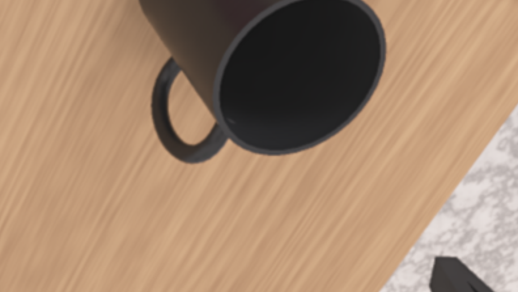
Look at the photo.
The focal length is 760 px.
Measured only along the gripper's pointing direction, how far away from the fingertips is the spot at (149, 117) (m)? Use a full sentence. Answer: Only counting the approach direction, the spot at (149, 117) is forward of the fingertip plane by 0.288 m.
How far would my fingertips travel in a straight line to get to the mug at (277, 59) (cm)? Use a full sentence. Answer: The mug at (277, 59) sits 27.0 cm from the gripper's fingertips.
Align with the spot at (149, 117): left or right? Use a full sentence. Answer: With the gripper as reference, the spot at (149, 117) sits to the left.
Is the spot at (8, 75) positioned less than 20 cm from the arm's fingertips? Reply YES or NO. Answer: NO
